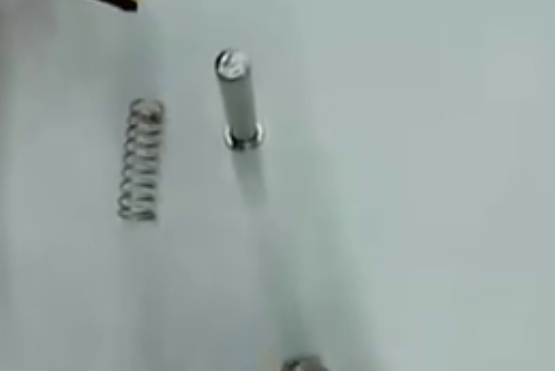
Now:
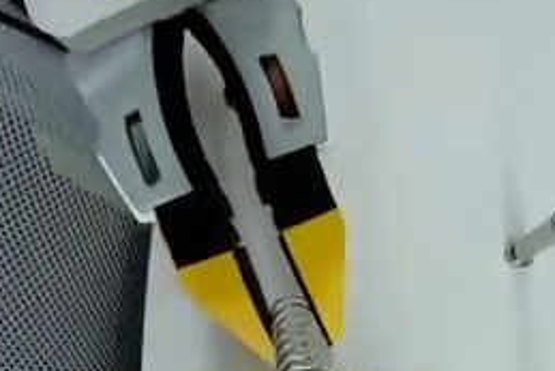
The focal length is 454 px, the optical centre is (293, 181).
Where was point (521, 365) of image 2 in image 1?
[266, 263]
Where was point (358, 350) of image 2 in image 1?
[67, 266]
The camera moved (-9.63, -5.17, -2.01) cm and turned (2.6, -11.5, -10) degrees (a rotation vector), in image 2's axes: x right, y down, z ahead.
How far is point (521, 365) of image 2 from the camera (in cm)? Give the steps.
In image 1: (266, 263)
Lens distortion: too large to triangulate
Depth by eye ≈ 19.4 cm
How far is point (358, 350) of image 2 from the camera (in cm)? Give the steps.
In image 1: (67, 266)
Lens distortion: too large to triangulate
Depth by eye ≈ 20.7 cm
